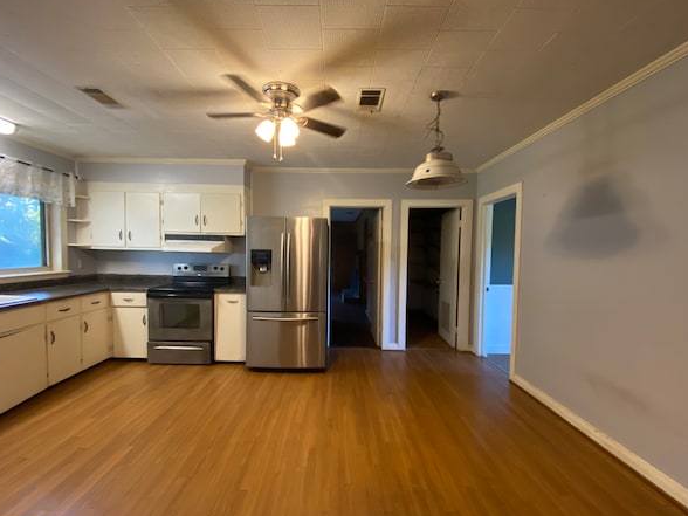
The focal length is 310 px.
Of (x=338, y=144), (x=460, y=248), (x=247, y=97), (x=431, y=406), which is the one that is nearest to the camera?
(x=247, y=97)

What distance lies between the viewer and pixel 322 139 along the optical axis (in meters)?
3.08

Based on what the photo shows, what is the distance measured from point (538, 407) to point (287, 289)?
258 centimetres

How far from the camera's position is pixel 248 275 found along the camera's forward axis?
338 centimetres

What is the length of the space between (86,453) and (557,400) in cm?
350

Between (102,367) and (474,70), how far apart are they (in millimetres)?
4366

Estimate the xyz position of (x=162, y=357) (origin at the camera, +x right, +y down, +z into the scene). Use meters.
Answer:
(-2.05, 1.12, 3.45)

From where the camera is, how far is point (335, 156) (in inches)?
141

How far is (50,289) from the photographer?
10.6 ft

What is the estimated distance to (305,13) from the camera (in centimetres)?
151

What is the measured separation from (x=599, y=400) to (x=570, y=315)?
622 mm

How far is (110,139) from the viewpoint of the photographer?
124 inches

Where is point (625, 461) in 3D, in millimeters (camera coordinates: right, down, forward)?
(1774, 1289, 1989)

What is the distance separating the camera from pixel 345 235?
969cm

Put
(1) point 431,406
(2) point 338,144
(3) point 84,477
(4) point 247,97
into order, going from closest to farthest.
1. (3) point 84,477
2. (4) point 247,97
3. (1) point 431,406
4. (2) point 338,144

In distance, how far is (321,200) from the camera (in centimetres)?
415

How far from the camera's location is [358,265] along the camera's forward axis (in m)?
8.88

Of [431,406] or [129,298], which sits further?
[129,298]

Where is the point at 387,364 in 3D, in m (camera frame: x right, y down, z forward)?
(0.51, 1.26, 3.68)

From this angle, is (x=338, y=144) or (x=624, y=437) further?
(x=338, y=144)

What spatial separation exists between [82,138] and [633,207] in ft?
15.2

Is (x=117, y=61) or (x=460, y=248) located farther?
(x=460, y=248)

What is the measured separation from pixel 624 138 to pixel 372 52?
5.67 feet
